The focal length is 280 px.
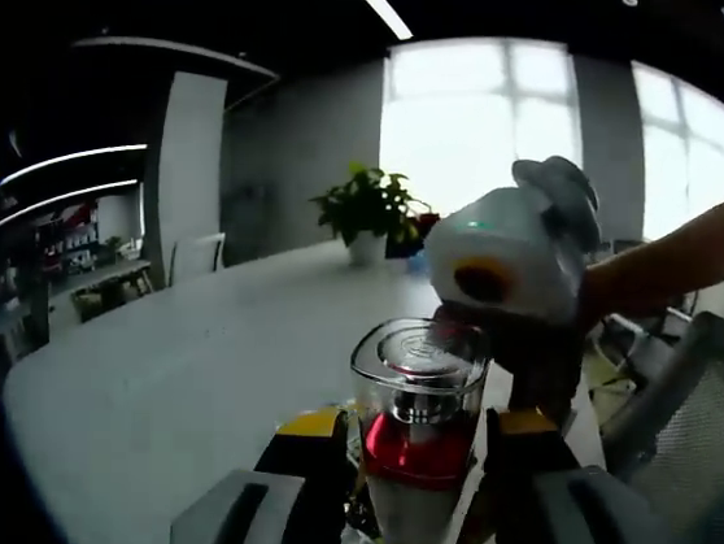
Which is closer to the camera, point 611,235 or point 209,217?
point 611,235

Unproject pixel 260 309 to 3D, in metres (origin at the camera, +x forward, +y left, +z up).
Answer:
(0.580, 0.229, -0.079)

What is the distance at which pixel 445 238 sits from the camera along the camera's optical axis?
0.108 metres

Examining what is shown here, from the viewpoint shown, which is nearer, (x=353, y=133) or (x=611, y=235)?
(x=611, y=235)

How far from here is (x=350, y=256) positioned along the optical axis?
3.148ft

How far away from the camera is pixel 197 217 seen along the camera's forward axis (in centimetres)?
225.7

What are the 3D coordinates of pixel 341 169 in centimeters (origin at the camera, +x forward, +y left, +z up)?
(237.5, 20.4, 92.7)

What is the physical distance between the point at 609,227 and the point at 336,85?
275.1 centimetres

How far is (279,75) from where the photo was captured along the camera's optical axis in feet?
7.846

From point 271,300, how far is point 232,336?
19.5 cm

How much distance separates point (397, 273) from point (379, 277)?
77 millimetres

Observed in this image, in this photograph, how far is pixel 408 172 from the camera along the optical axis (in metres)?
2.176

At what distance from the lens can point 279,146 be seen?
2579mm

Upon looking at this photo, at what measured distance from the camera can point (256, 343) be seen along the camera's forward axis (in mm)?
425

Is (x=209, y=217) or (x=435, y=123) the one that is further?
(x=209, y=217)

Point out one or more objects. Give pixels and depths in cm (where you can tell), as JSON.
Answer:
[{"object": "long white table", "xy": [160, 377]}, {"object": "potted plant", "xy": [365, 210], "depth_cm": 89.4}]

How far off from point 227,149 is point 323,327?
327.4cm

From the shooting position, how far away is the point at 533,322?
0.345 feet
